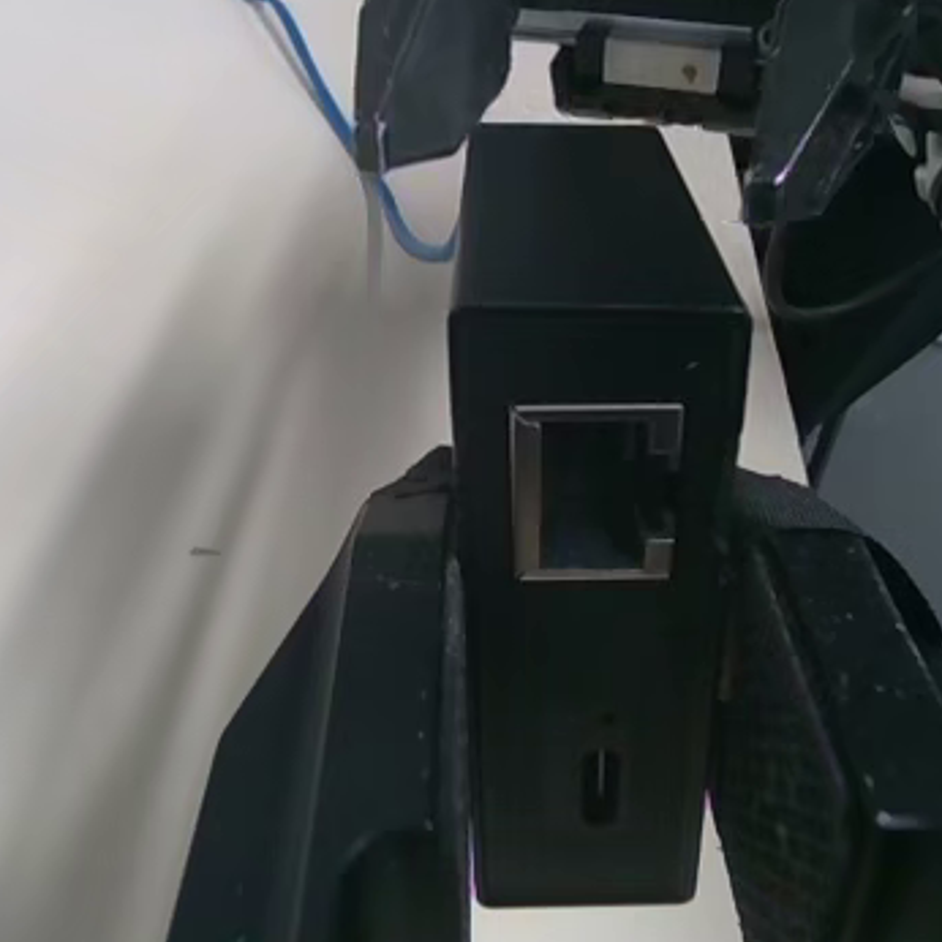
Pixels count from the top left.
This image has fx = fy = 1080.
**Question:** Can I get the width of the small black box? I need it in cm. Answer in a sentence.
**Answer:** A grasp on the small black box requires a jaw opening of about 1.9 centimeters.

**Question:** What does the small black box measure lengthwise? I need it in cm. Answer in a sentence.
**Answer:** Physically, the small black box is about 7.6 centimeters in length.

